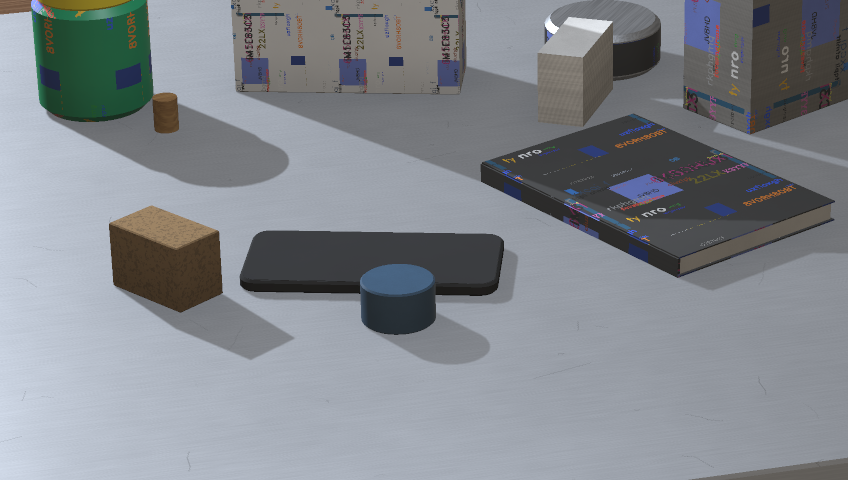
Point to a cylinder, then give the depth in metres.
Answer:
[165, 113], 1.985 metres

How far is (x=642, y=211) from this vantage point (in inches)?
71.50

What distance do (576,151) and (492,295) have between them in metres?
0.20

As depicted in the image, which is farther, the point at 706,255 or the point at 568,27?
the point at 568,27

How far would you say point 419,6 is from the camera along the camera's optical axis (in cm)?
201.9

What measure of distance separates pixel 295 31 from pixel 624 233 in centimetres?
36.0

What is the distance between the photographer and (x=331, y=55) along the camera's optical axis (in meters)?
2.04

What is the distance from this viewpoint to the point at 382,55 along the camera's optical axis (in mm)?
2037

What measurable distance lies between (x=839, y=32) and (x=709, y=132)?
0.12m

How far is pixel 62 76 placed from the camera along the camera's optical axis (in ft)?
6.55

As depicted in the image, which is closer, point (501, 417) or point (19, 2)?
point (501, 417)

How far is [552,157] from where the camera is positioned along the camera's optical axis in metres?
1.90

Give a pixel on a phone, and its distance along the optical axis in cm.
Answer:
(365, 252), 178.3 cm

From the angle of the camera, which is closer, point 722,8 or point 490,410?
point 490,410

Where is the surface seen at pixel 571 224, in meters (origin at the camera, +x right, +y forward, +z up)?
(0.095, 1.831, 0.010)

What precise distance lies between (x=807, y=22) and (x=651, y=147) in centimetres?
15.2

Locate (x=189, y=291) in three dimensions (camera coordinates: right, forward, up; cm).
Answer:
(-14.2, 172.9, -3.1)

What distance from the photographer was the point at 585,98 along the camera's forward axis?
198.1 centimetres

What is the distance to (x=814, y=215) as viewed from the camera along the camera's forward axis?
1820 millimetres
